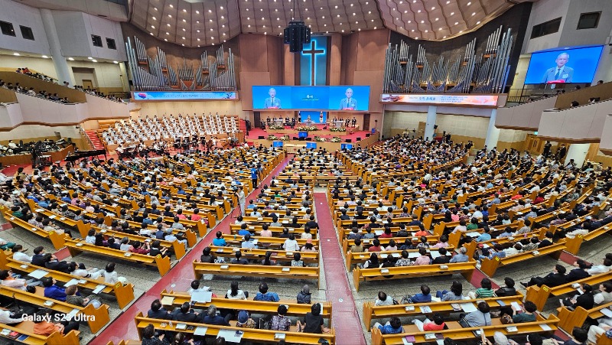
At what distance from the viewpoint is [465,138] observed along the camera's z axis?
27.2m

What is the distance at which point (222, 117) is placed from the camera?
3297cm

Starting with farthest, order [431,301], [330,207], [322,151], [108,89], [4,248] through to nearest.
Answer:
[108,89] > [322,151] > [330,207] > [4,248] > [431,301]

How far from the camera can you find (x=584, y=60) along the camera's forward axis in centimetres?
1645

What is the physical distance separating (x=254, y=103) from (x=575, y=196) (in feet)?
96.6

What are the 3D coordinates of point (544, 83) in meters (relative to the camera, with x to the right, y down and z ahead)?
(16.73, -6.23, 18.58)

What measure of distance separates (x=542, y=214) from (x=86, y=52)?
1323 inches

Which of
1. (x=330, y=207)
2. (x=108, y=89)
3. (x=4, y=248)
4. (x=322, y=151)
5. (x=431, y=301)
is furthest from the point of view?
(x=108, y=89)

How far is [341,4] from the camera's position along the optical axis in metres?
26.9

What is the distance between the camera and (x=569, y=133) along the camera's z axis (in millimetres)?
13734

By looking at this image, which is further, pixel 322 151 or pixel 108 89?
pixel 108 89

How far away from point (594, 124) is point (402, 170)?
902 cm

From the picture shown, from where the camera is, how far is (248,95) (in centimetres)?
3278

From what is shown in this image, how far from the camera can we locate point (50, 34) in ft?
71.9

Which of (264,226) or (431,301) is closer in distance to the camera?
(431,301)

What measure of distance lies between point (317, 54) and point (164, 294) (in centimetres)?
3248

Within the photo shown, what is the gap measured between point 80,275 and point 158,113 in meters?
28.0

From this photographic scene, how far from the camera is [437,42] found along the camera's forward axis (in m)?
26.5

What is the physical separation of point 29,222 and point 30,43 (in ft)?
66.0

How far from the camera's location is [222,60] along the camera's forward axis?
32.1m

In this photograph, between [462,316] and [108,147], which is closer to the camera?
[462,316]

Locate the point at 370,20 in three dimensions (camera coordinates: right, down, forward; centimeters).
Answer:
(680, -1602, 2784)

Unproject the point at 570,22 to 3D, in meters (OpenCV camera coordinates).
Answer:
(16.69, -9.47, 16.70)
